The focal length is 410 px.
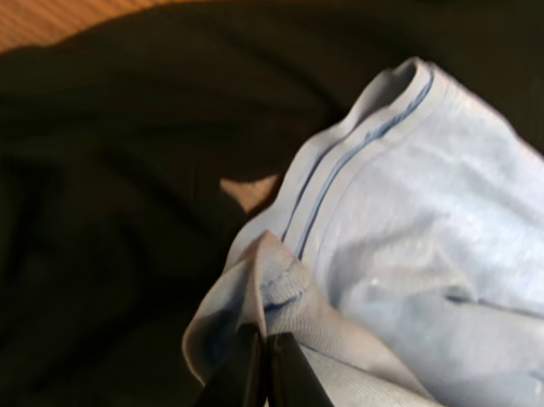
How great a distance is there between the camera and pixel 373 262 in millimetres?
208

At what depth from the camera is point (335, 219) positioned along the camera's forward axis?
8.14 inches

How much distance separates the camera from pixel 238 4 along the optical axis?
18.6 cm

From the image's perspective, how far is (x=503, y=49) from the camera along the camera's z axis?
19.5 centimetres

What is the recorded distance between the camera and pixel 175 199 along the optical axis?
0.205 meters

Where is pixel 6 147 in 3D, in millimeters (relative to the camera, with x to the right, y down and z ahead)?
(-121, -25, 182)

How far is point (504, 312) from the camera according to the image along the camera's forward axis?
0.714 feet

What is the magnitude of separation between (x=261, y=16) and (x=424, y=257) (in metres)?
0.144

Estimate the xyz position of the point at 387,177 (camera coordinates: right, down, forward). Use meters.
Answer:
(0.058, -0.013, 0.206)

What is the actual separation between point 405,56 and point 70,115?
0.527 feet

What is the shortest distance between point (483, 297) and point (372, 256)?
67 mm

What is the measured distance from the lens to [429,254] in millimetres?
210

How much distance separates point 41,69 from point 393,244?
0.185 m

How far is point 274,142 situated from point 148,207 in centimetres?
7.3

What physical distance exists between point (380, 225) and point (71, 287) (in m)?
0.157

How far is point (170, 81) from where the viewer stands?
18.8 cm

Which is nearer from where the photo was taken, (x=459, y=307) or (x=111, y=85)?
(x=111, y=85)

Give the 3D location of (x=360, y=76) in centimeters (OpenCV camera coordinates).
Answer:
(4.4, -6.3, 20.1)

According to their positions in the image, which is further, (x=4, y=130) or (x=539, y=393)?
(x=539, y=393)

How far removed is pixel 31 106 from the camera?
179 mm

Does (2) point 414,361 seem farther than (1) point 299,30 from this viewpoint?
Yes
